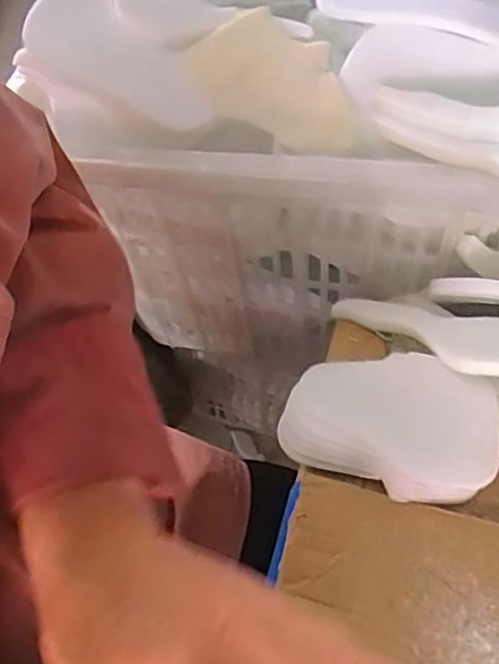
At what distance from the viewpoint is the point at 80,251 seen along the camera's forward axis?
361 millimetres

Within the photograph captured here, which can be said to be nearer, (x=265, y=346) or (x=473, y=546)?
(x=473, y=546)

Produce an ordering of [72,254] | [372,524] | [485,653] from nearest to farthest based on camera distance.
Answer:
[72,254]
[485,653]
[372,524]

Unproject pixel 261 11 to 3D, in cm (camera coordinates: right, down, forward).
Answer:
(1.0, -26.0, 48.8)

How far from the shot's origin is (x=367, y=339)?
1.752 feet

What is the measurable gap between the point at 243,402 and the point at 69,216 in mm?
675

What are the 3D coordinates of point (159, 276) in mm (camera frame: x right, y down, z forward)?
(-98, -61, 676)

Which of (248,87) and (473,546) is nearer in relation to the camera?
(473,546)

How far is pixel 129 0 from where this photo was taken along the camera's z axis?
490 mm

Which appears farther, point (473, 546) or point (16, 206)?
point (473, 546)

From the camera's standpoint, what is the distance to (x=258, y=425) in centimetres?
110.6

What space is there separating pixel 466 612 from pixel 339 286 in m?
0.312

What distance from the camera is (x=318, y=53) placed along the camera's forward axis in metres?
0.476

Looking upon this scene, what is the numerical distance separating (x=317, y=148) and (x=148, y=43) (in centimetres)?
16.2

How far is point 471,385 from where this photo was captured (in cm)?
47.6

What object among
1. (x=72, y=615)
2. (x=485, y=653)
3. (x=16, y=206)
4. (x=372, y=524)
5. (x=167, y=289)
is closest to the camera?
(x=72, y=615)

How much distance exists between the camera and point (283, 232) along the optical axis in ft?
1.837

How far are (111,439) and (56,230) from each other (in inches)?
5.04

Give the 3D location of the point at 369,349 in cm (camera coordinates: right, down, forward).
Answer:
(10.0, 1.3, 53.3)

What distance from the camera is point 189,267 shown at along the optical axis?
25.03 inches

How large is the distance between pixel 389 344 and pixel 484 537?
16.0cm

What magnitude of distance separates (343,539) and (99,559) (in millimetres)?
230

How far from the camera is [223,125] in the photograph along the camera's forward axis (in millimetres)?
487
